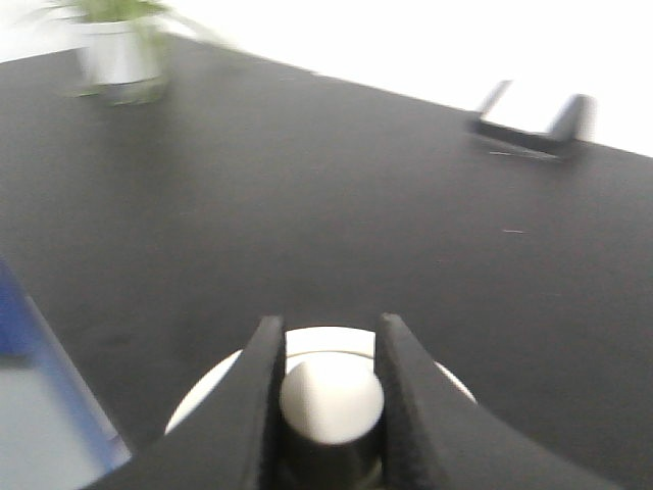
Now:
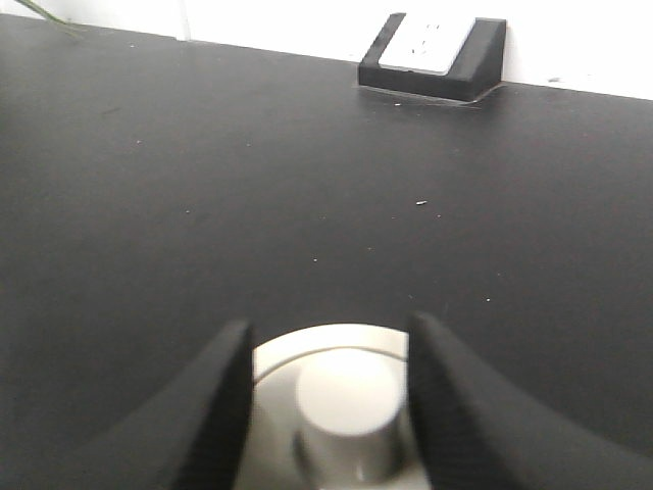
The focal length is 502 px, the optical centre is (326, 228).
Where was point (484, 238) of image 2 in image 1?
[554, 257]
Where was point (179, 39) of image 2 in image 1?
[320, 74]
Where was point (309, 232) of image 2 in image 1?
[440, 241]
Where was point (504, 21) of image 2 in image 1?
[591, 97]
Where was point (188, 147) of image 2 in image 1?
[350, 173]
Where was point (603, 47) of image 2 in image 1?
out of view
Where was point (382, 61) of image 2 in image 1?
[488, 119]
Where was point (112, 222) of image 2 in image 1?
[315, 222]
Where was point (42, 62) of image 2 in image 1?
[221, 89]
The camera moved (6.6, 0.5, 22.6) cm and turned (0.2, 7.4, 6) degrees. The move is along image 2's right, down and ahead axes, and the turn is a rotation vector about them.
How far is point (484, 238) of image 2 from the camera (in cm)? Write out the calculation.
In image 1: (554, 257)
Lens distortion: small
With the camera's turn undone = (554, 257) rotated by (-0.2, -7.4, -6) degrees = (482, 238)
Shift in x = 482 - 484 = -2 px, too small to triangulate
Depth ≈ 32.9 cm
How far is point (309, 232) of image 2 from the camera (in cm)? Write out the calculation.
In image 1: (440, 241)
Lens distortion: small
With the camera's turn undone = (440, 241) rotated by (-0.2, -7.4, -6) degrees = (374, 234)
Shift in x = 374 - 309 = 65 px
Pixels from centre = 374 - 326 = 48 px
Depth = (focal length · move right - pixels from centre · move ahead) / shift = (502 · 6.6 - 48 · 22.6) / 65 = (3313.2 - 1084.8) / 65 = 2228.4 / 65 = 34.3 cm
